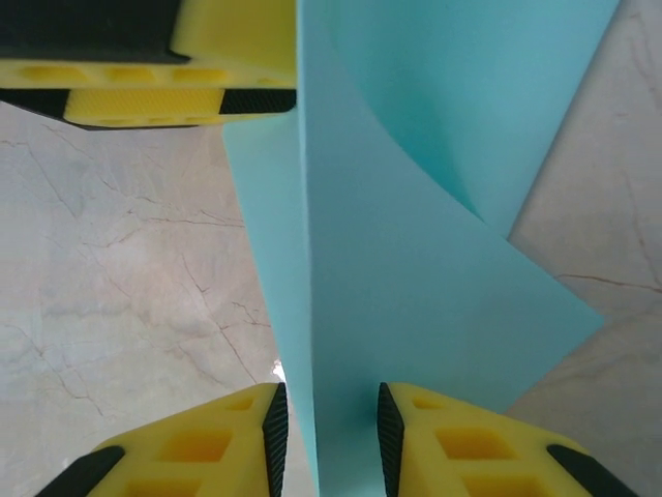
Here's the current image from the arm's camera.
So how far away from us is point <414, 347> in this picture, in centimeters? 9.5 centimeters, roughly.
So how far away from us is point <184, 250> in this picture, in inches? Roughly 5.6 inches.
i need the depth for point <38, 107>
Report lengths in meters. 0.100 meters.
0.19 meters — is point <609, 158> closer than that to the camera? yes
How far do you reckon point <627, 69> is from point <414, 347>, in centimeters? Approximately 7.2 centimeters.
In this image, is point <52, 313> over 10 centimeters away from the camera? yes
